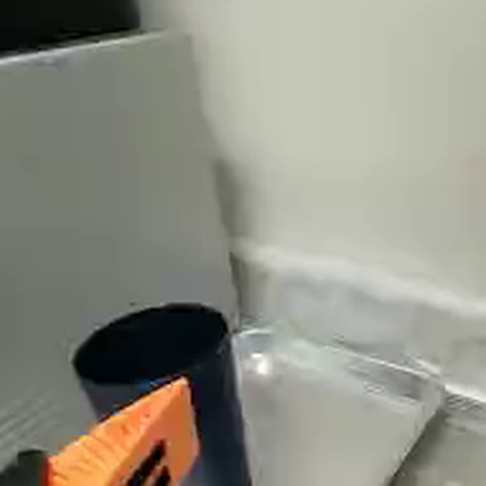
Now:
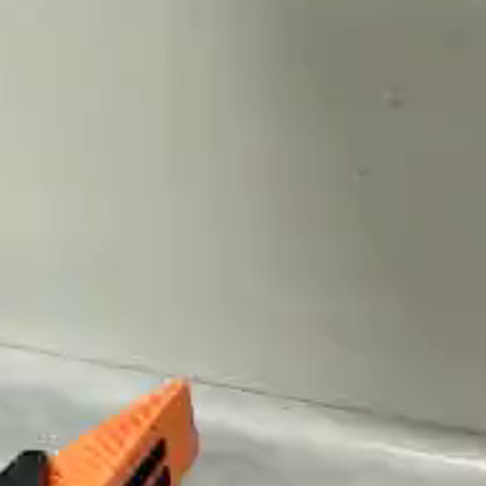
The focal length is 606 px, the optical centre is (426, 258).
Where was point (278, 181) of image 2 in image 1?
out of view
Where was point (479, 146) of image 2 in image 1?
out of view
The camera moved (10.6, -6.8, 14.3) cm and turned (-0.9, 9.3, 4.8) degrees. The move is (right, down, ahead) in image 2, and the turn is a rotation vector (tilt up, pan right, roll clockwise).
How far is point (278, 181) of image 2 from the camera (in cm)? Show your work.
Same point in image 1: out of view, so can't triangulate
Depth by eye ≈ 33.2 cm
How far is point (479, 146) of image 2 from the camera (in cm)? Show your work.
Same point in image 1: out of view, so can't triangulate
Depth by eye ≈ 29.4 cm
